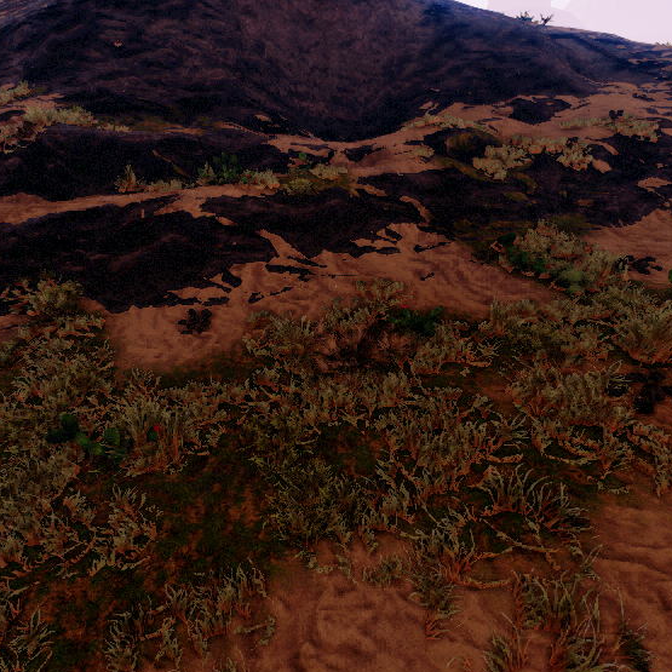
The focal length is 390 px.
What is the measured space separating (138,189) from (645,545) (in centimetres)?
863

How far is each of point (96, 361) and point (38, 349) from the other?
0.77m

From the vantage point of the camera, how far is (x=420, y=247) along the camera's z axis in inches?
265

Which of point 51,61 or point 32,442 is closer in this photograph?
point 32,442

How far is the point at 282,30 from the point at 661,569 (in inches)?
652

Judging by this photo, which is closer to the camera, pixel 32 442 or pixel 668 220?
pixel 32 442

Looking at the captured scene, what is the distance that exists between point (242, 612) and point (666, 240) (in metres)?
9.31

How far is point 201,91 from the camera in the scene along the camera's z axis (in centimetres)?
1058

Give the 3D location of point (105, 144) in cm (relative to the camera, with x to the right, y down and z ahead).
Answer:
(-478, -398, 776)

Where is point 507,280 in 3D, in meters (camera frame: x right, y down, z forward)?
(2.61, -0.86, 6.03)

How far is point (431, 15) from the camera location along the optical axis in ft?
50.7

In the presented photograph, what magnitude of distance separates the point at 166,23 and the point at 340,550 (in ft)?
49.1

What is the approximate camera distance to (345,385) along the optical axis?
379 cm

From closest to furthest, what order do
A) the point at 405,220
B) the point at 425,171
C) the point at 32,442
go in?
the point at 32,442 < the point at 405,220 < the point at 425,171

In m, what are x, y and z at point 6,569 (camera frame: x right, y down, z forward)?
(-2.00, 1.42, 2.29)

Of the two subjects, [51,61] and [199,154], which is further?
[51,61]

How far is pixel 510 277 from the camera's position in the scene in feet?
20.1

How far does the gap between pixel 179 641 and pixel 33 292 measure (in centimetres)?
516

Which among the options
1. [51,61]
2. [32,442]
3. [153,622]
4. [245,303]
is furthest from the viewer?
[51,61]

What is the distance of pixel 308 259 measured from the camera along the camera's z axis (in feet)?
20.1

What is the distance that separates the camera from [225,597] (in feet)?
6.66

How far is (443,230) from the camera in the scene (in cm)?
728

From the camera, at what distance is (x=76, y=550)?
7.89 ft
